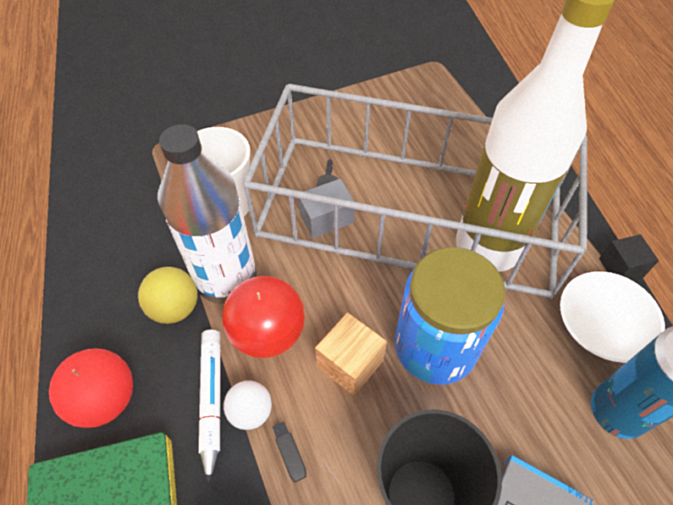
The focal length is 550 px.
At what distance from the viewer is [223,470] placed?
489 millimetres

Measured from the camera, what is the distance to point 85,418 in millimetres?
471

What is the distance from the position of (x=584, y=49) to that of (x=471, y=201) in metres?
0.190

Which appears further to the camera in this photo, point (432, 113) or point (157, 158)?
point (157, 158)

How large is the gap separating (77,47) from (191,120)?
0.809 feet

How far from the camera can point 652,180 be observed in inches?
61.40

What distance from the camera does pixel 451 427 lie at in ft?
1.396

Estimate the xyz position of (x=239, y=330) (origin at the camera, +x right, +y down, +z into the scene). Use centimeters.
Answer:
(-8.8, 7.0, 49.8)

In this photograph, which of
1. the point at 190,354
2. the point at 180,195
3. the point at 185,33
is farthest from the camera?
the point at 185,33

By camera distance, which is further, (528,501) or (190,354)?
(190,354)

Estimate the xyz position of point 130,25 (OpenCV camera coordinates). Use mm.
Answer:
(-315, -347, 841)

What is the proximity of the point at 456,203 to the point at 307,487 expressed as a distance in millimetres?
355

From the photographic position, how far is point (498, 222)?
1.737 feet

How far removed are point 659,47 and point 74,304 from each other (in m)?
2.047

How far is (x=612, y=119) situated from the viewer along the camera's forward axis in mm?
1693

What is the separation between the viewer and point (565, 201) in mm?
598

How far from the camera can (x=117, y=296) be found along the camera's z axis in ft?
1.919
